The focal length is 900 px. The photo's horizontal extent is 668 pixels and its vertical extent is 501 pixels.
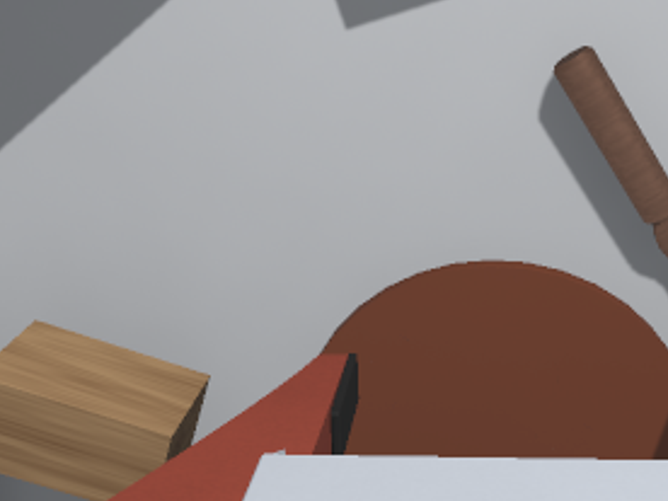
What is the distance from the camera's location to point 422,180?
0.208 meters

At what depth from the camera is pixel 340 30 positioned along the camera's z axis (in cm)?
19.9

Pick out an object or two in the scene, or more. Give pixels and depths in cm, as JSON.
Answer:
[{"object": "coaster", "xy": [511, 369], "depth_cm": 21.8}, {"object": "block", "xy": [78, 412], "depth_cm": 21.6}]

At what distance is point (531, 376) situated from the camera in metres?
0.218

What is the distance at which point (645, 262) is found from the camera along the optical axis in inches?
8.08

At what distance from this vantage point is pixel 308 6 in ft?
0.652

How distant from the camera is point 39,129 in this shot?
22.2 centimetres
